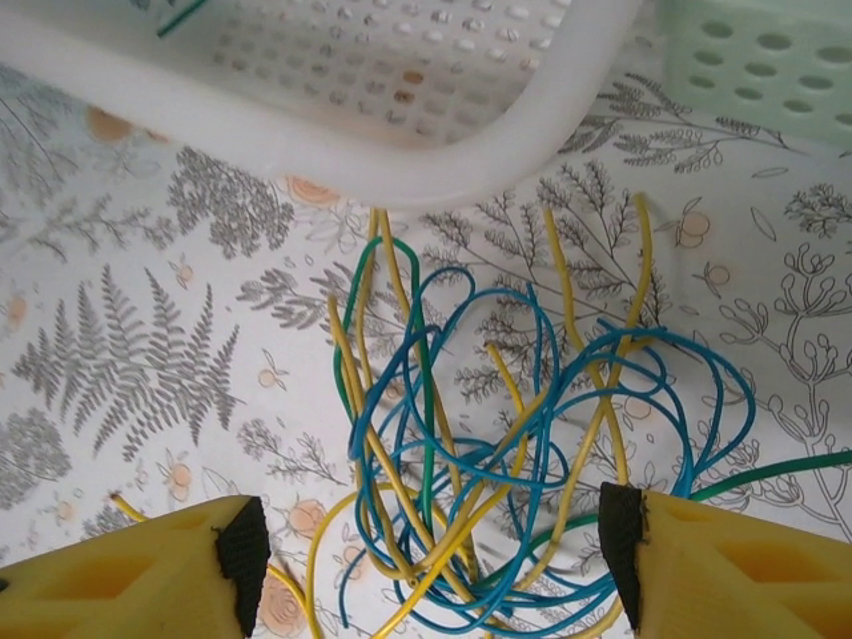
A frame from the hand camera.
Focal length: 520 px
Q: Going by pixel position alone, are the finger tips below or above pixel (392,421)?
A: In the photo, the finger tips are below pixel (392,421).
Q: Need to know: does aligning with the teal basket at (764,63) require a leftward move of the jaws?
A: nope
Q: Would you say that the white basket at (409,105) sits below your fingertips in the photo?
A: Nope.
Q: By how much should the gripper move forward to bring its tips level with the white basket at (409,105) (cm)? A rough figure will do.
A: Around 17 cm to go.
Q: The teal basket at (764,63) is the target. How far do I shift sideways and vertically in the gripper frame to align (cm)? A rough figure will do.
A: Shift 9 cm to the right and 8 cm up.
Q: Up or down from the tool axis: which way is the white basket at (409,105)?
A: Move the gripper up.
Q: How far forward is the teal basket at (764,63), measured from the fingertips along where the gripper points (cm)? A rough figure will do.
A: 9 cm.
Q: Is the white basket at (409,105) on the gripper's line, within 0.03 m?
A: nope
